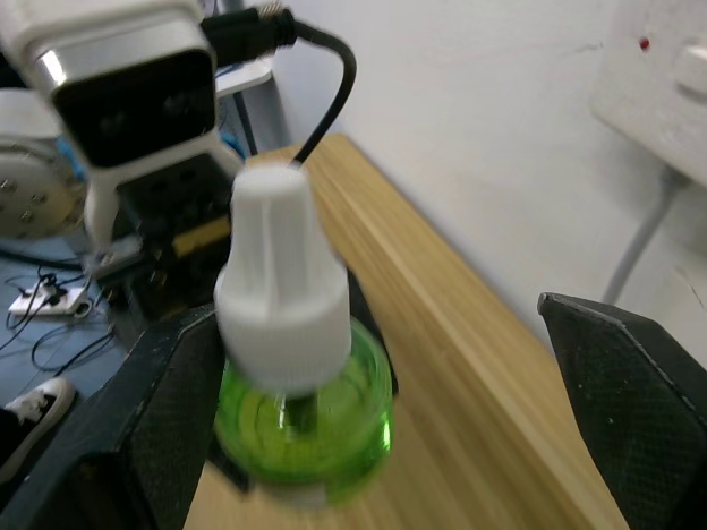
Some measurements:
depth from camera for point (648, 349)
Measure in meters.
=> Around 0.069 m.
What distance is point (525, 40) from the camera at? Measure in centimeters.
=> Estimated at 24.2 cm.
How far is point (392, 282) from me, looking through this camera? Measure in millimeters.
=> 371 mm, roughly.
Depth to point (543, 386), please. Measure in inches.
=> That's 11.3 in.
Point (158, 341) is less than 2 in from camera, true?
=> no
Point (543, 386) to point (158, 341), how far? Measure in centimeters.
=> It's about 27.3 cm.
